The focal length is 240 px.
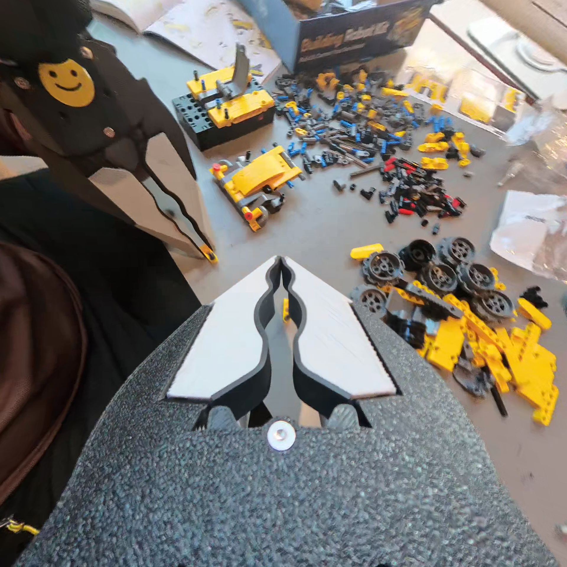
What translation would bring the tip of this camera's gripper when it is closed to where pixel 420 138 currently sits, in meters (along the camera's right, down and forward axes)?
(0.190, -0.186, 0.175)

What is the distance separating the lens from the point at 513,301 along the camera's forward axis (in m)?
0.26

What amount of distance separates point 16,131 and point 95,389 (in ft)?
0.84

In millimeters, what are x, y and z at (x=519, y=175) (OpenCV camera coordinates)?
(320, -147, 323)

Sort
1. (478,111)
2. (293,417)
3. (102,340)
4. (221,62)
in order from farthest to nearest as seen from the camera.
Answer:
(478,111) → (221,62) → (102,340) → (293,417)

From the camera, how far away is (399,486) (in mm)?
44

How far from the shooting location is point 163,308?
391 mm

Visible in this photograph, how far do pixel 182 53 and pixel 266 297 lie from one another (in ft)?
1.35

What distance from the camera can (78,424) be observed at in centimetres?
25.5

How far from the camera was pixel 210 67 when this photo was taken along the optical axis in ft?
1.06

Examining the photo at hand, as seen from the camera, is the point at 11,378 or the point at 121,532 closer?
the point at 121,532

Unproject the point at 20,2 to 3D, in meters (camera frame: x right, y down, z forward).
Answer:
(-0.091, -0.098, 0.083)

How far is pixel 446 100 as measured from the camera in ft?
1.17

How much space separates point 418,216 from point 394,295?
11.9 centimetres

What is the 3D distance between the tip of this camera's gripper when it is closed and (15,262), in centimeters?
31.9

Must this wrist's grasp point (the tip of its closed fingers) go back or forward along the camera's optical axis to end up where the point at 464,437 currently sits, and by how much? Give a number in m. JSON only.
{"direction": "back", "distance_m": 0.097}

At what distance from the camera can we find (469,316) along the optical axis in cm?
23.7

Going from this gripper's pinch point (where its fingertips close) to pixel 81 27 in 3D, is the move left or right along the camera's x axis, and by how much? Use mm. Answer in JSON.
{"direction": "left", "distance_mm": 80}

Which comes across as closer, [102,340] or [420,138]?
[102,340]

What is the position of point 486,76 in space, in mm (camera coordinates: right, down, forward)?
(332, -338, 389)

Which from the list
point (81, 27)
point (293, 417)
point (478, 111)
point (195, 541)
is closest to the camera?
point (195, 541)

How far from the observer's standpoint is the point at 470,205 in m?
0.30

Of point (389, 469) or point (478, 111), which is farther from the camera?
point (478, 111)

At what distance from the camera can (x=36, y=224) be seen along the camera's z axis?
332 mm

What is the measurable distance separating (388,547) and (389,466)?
0.038ft

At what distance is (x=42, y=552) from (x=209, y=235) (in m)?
0.21
